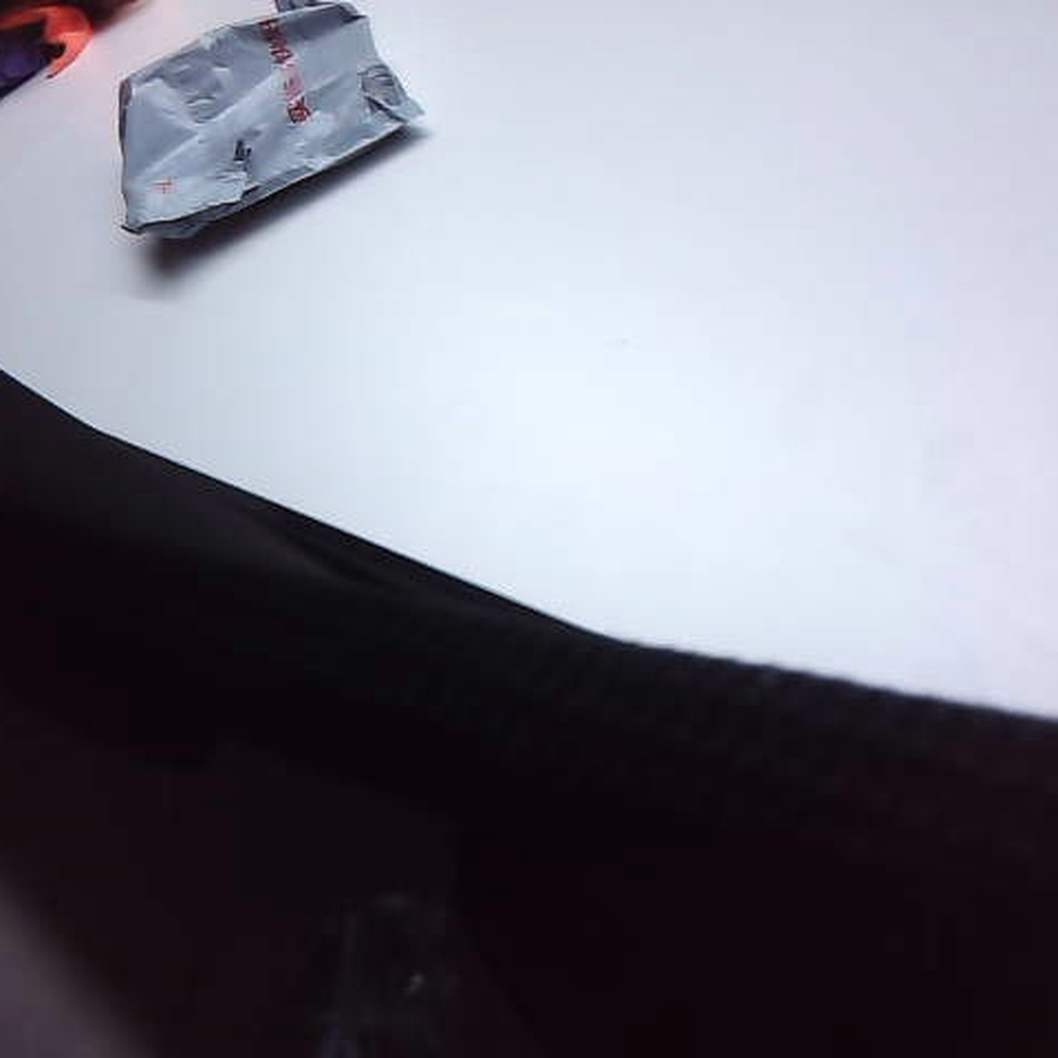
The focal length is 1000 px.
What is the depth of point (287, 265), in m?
0.639
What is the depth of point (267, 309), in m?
0.618
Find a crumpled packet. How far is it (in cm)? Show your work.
Position in the image: (258, 113)
Opposite edges: (122, 170), (375, 50)
Apparent size = √((375 − 122)² + (170 − 50)²) = 280 px
Physical size ≈ 20.3 cm
Distance = focal length × physical size ÷ apparent size = 1000 × 20.3 ÷ 280 = 72.5 cm
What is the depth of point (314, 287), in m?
0.610
